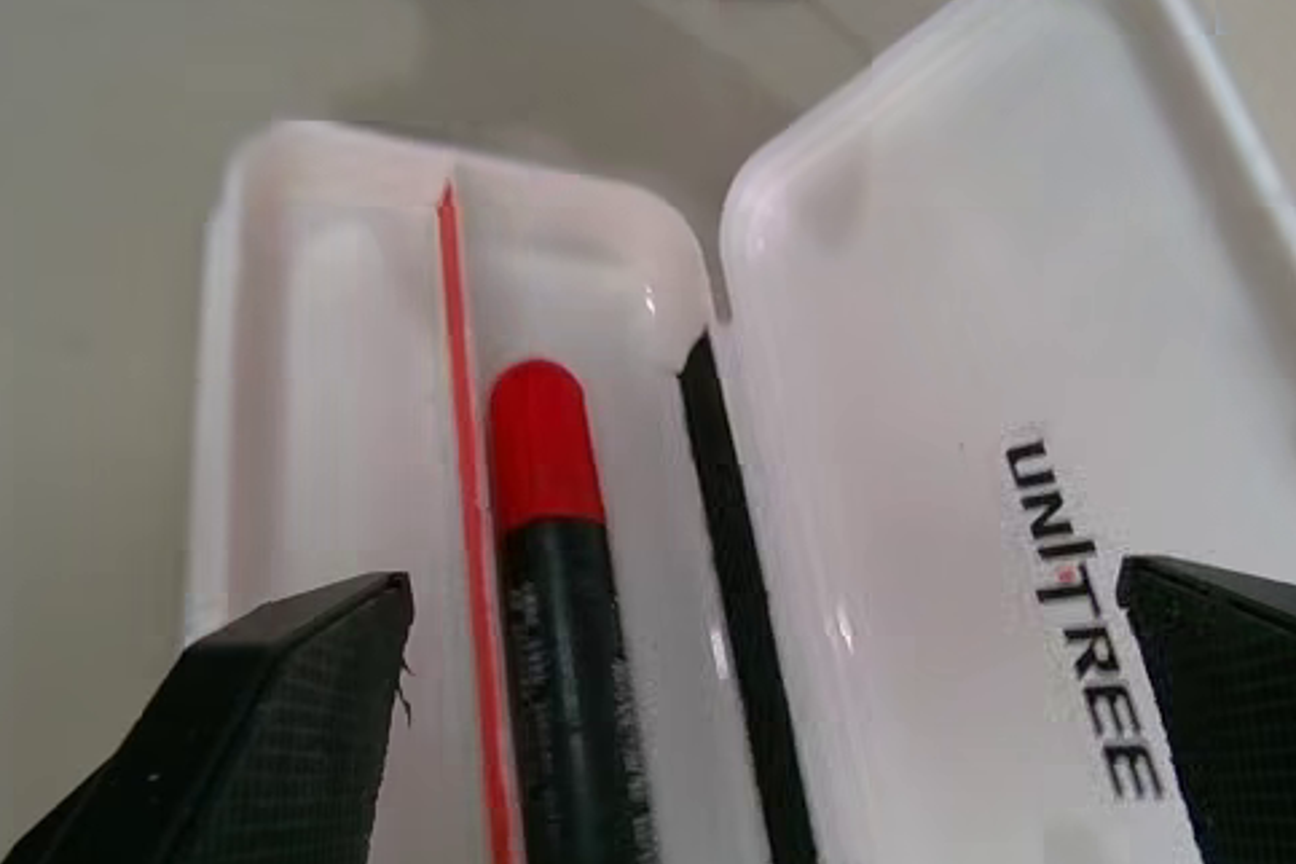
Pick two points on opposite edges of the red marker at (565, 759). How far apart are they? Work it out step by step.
Physical span ≈ 1.9 cm
Opposite edges: (519, 764), (639, 752)
Span in the image = √((639 - 519)² + (764 - 752)²) = 121 px
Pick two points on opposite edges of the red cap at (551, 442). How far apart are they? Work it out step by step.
Physical span ≈ 1.6 cm
Opposite edges: (493, 449), (589, 438)
Span in the image = √((589 - 493)² + (449 - 438)²) = 97 px
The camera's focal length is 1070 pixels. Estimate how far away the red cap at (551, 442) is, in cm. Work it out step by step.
Depth = focal length × physical span / span in the image = 1070 × 1.6 / 97 = 17.6 cm
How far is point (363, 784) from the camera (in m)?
0.09
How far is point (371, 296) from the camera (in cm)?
18.8
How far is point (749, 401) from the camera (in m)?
0.20
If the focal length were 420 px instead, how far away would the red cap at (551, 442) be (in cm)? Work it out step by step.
Depth = focal length × physical span / span in the image = 420 × 1.6 / 97 = 6.9 cm
